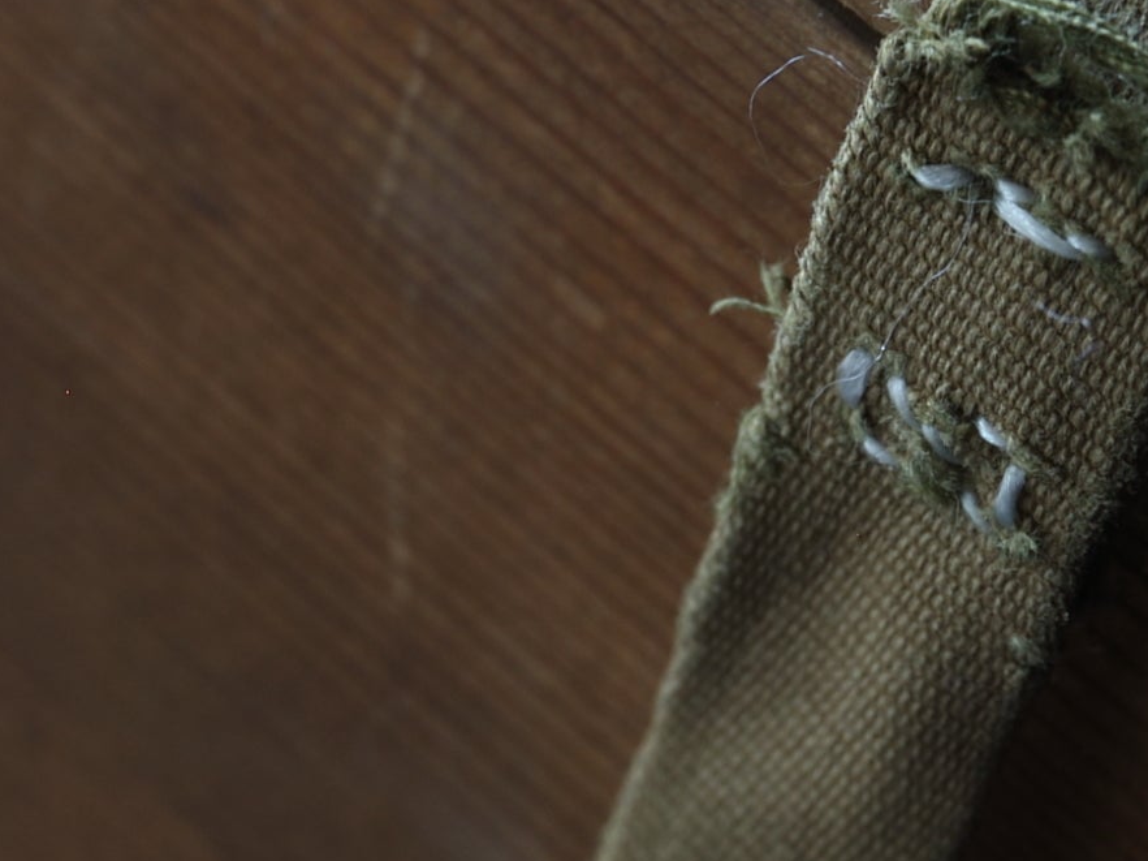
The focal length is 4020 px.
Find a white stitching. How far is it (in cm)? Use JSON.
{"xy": [936, 447], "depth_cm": 23.1}
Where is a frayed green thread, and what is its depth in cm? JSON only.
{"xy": [1123, 99], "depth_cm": 21.9}
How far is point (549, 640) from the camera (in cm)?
27.4
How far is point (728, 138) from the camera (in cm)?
24.4
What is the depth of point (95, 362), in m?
0.287
